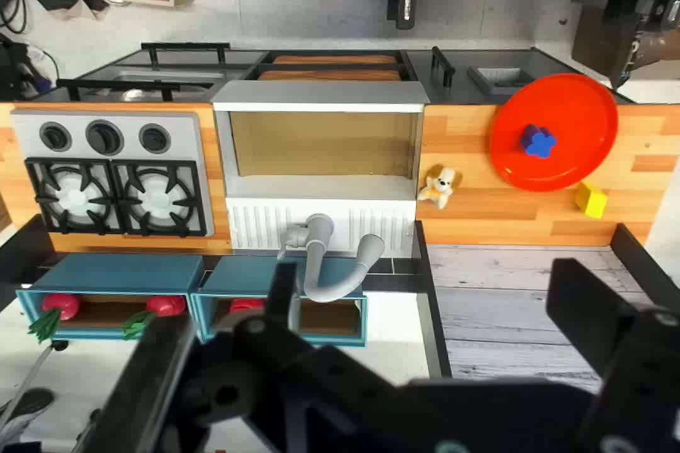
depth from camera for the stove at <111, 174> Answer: Approximately 0.773 m
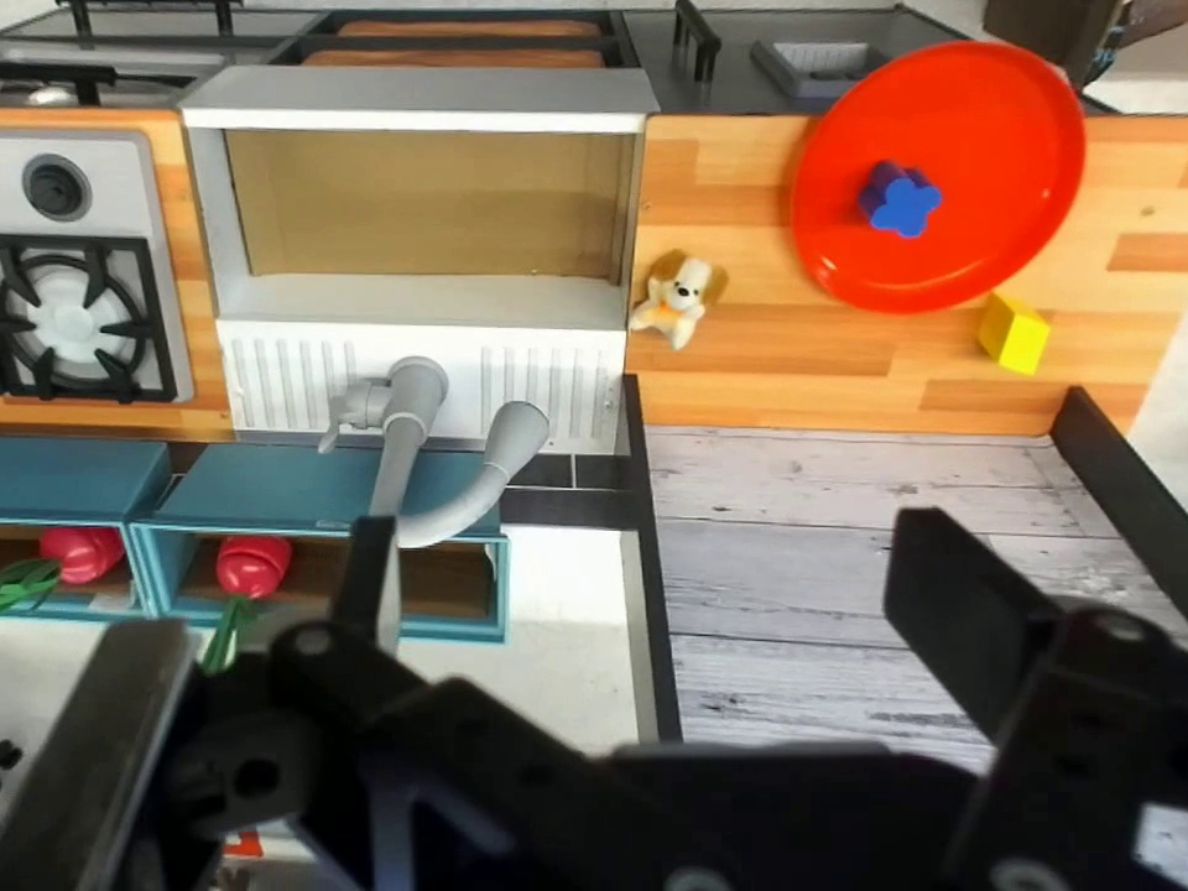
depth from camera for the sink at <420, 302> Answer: Approximately 0.752 m
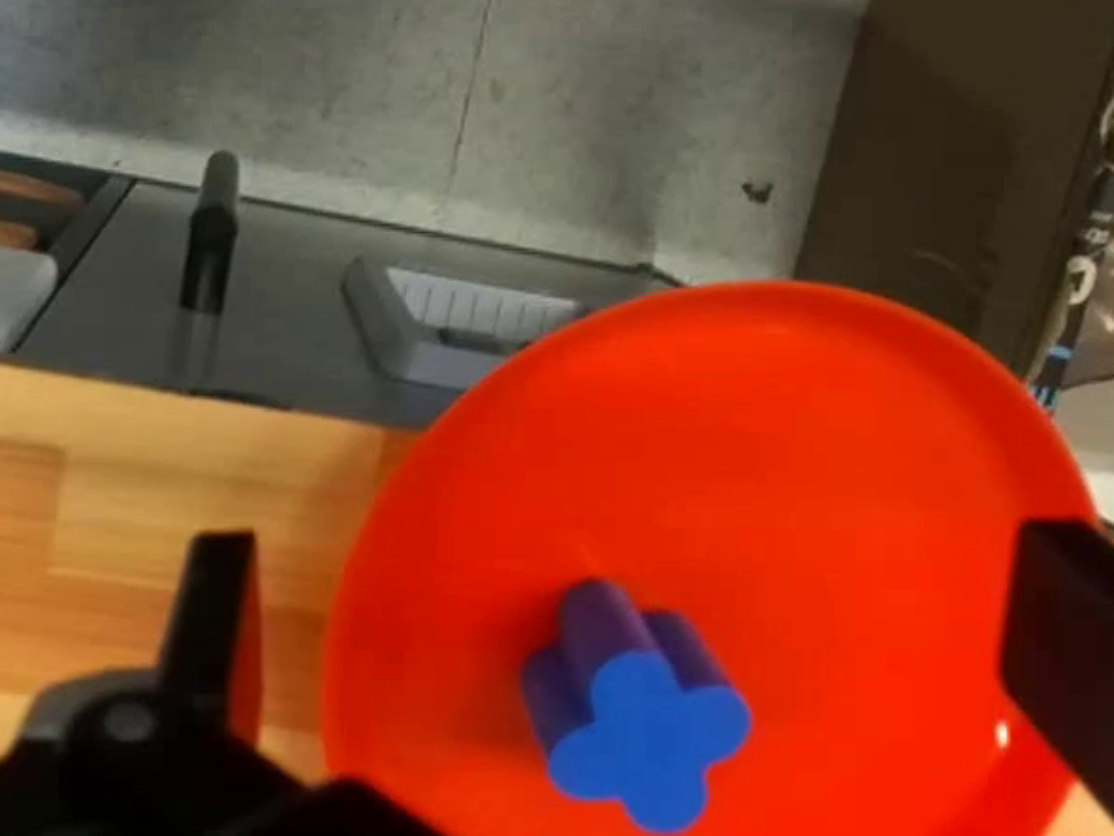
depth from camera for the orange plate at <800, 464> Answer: Approximately 0.321 m
